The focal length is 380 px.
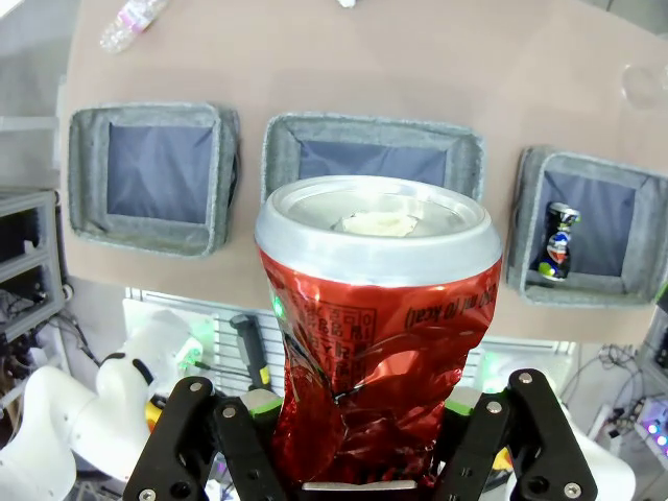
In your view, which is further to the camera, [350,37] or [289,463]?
[350,37]

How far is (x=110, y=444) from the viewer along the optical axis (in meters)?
0.454

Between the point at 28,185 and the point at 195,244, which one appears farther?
the point at 28,185

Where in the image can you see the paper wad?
(347, 3)

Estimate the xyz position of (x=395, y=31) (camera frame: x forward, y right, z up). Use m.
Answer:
(0.484, 0.082, 0.330)

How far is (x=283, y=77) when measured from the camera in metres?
0.516

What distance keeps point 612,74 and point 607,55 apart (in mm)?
34

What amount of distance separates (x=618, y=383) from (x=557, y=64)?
1962 mm

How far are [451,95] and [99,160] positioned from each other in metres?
0.594

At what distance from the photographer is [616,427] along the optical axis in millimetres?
1568

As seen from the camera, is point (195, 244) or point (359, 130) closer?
point (359, 130)

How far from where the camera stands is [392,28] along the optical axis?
48.3 cm

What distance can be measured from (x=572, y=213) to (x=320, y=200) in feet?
1.694

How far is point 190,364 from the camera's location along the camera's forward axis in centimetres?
77.5

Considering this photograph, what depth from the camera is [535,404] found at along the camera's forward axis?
97 mm

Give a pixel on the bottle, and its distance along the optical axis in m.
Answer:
(126,22), 0.457 m

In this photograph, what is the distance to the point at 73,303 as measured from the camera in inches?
66.50

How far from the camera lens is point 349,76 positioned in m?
0.509

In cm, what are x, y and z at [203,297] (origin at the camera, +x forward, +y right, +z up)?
(62.5, -23.7, -7.2)
